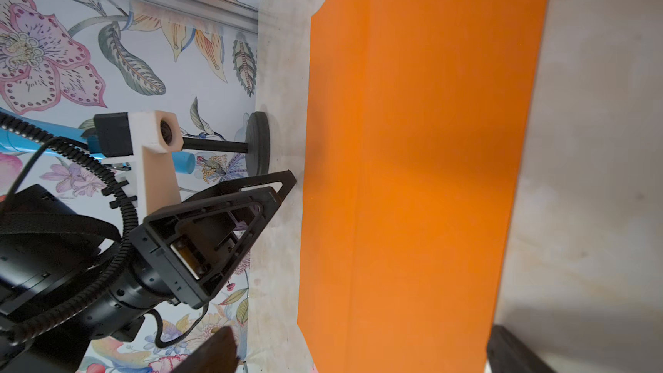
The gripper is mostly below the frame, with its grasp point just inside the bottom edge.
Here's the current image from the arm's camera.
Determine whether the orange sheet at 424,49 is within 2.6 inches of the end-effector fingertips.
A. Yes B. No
B. No
